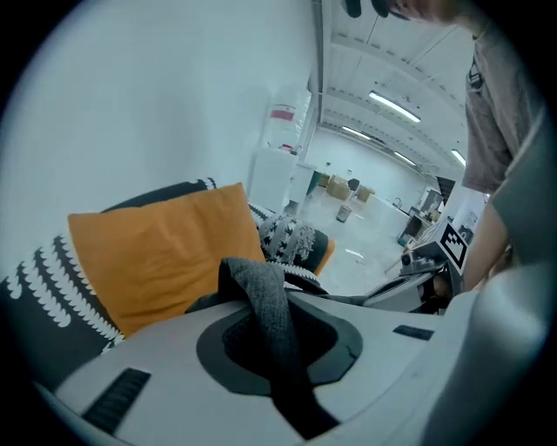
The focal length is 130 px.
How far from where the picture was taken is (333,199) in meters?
3.940

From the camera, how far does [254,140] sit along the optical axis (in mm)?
838

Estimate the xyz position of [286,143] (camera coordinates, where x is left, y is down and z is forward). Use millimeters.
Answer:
(-59, -579, 860)

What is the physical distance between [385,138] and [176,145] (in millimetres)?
6520

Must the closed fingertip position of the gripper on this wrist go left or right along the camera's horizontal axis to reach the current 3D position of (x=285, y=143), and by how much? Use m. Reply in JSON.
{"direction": "right", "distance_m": 0.044}

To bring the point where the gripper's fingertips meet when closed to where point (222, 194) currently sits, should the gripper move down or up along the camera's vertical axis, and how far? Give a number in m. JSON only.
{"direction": "up", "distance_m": 0.144}

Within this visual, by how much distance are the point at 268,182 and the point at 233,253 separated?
27.48 inches

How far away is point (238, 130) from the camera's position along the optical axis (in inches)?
24.81

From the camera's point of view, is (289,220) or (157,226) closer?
(157,226)

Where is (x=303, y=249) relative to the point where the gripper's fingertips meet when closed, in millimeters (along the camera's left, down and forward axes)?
(-92, 52, 409)

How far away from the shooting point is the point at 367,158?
16.266 ft

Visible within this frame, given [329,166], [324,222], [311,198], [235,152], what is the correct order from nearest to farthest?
[235,152]
[324,222]
[311,198]
[329,166]

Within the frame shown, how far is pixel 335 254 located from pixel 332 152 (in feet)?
18.692

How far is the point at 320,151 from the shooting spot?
5509mm

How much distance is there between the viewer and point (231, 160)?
2.276ft

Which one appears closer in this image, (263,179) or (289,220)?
(289,220)

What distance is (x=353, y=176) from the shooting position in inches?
218.44

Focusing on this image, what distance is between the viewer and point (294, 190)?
6.436 feet

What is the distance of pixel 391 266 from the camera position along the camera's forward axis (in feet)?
4.645

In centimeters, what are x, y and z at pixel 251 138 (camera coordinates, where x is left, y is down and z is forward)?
(18.5, -57.0, 78.5)

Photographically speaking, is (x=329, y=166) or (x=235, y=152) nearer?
(x=235, y=152)

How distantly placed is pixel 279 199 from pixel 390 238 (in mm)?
2852

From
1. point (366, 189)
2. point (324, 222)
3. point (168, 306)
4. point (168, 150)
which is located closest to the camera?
point (168, 306)

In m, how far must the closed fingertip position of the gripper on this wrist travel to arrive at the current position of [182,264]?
0.265

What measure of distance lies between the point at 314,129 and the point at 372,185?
3.556m

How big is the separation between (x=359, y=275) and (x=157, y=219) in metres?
1.588

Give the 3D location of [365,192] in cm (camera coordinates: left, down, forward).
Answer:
(-363.0, -132.6, 486.4)
